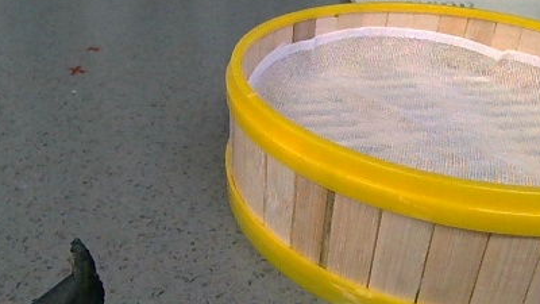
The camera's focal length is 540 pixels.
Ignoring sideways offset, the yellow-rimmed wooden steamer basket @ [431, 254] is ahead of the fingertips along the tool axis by 6.5 centimetres.
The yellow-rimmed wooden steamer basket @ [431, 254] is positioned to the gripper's right.
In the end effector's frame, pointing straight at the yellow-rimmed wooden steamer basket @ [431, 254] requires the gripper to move down.
